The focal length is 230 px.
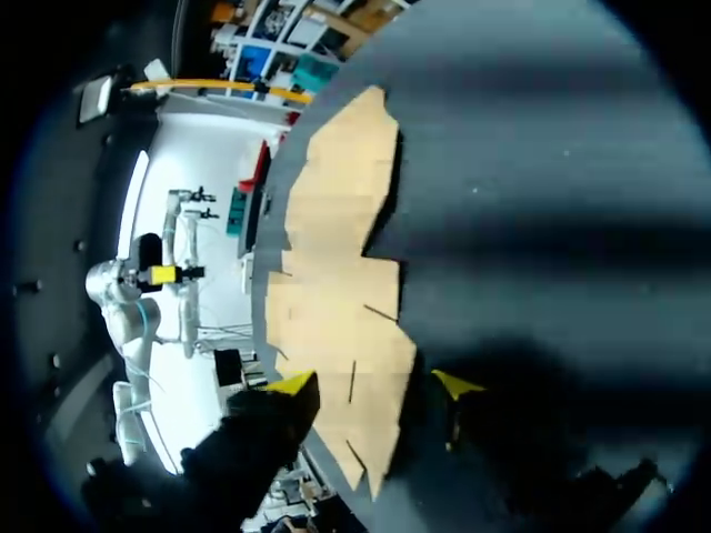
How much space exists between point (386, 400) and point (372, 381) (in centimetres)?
1.9

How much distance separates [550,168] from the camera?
70 millimetres

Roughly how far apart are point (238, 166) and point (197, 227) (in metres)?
1.385

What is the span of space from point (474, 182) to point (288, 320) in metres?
0.317

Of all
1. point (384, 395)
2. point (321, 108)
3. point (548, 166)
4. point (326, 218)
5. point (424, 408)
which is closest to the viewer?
point (548, 166)

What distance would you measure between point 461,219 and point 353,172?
0.131 meters

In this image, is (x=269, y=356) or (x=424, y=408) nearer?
(x=424, y=408)

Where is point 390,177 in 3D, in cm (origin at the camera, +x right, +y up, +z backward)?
(1.4, 8.0, -15.9)

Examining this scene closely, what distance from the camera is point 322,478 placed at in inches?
10.03

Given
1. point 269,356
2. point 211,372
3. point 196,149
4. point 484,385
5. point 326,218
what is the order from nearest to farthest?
1. point 484,385
2. point 326,218
3. point 269,356
4. point 196,149
5. point 211,372

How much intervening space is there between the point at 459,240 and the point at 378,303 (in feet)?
0.243

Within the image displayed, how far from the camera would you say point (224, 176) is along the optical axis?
8.083 feet

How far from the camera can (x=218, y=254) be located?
253.2cm

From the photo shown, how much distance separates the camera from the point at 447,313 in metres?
0.118

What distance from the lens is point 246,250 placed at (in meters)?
1.259

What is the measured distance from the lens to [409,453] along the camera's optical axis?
0.423 ft

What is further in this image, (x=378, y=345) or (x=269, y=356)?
(x=269, y=356)

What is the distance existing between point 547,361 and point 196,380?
387.1 cm

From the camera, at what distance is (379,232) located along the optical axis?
16.9cm

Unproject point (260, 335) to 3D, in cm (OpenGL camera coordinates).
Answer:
(-31.4, -14.2, -59.3)

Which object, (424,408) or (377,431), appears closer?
(424,408)

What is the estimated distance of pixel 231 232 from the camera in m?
1.860

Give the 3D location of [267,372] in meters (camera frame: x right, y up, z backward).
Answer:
(-0.270, -0.224, -0.528)
